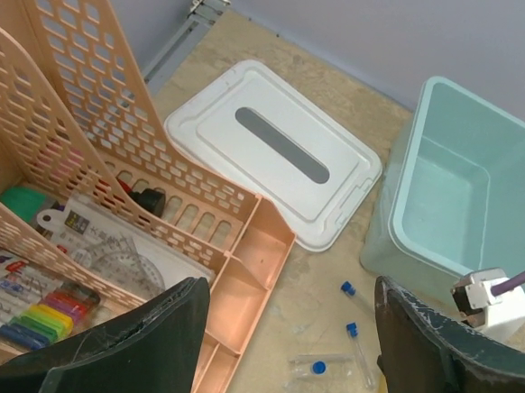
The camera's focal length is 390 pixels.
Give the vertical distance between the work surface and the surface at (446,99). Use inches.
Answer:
It's 5.0 inches up.
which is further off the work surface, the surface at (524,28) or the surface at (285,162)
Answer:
The surface at (524,28) is higher.
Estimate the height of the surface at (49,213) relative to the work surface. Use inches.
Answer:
Its height is 1.6 inches.
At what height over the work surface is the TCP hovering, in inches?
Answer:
I'd estimate 13.7 inches.
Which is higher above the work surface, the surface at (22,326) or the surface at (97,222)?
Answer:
The surface at (22,326) is higher.
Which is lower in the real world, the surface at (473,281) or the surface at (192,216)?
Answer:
The surface at (192,216) is lower.
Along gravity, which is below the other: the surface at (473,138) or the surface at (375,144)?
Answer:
It's the surface at (375,144).
